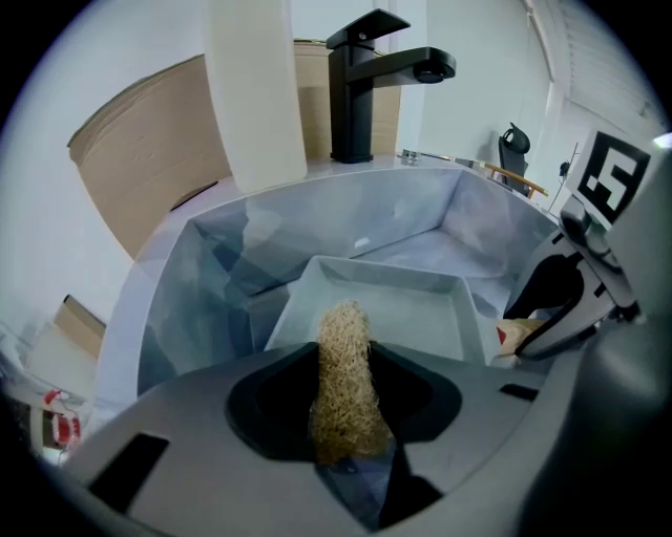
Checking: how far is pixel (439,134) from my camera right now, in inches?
Around 21.3in.
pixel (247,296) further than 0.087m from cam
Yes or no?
yes
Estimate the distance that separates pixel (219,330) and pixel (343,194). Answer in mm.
Best guess: 179mm.
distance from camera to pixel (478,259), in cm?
Looks like 24.0cm.
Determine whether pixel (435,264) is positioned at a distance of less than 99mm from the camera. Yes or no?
no
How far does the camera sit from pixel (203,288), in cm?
Maybe 10.4cm.
